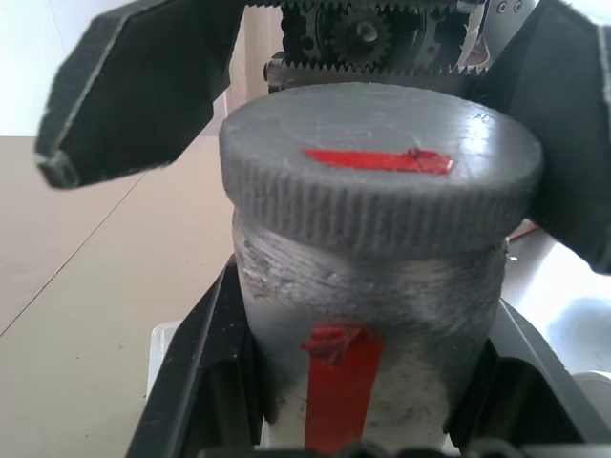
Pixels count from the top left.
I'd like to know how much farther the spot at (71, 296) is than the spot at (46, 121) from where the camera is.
~9.9 inches
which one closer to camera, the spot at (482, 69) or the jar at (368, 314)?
the jar at (368, 314)
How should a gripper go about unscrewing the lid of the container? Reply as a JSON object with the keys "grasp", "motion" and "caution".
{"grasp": "Close the fingers on opposite sides of the ridged rim of the lid", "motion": "Turn the lid counterclockwise as seen from above, then lift it straight up once it is loose", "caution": "Keep the body of the container from turning and avoid squeezing too hard"}
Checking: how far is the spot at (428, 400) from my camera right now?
~2.4 inches
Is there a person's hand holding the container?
No, there isn't.
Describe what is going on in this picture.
A cylindrical container with a grey ridged lid stands close to the camera, with dark gripper fingers around its top. Strips of red tape are stuck on the lid and on the body. Behind it are a beige surface, some exposed gears and a shiny metallic area on the right.
